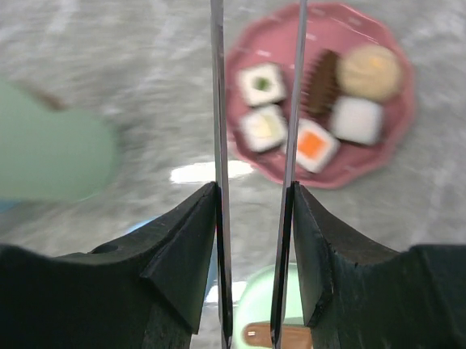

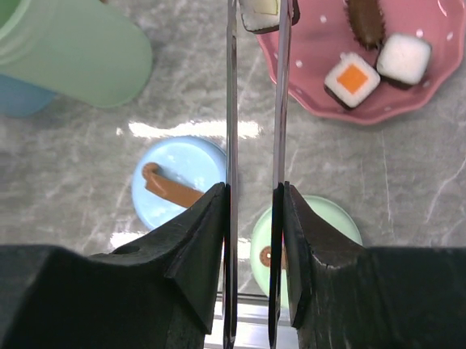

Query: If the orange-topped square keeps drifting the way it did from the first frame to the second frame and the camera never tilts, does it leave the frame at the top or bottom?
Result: top
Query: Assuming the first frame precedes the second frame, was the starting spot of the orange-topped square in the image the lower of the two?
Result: yes
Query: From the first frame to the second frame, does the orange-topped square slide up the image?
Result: yes
